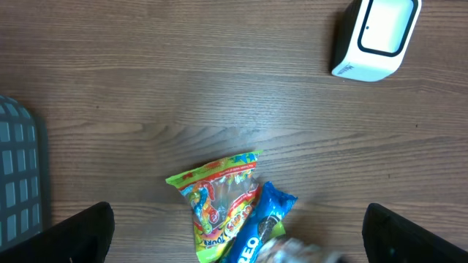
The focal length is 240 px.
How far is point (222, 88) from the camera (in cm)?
39.0
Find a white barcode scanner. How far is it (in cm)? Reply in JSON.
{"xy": [379, 20], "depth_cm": 33.9}
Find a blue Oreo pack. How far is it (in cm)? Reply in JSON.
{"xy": [273, 207], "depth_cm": 33.7}
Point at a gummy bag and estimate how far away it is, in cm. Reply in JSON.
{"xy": [218, 187], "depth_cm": 32.9}
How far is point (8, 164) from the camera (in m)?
0.263
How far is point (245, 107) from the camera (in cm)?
39.3
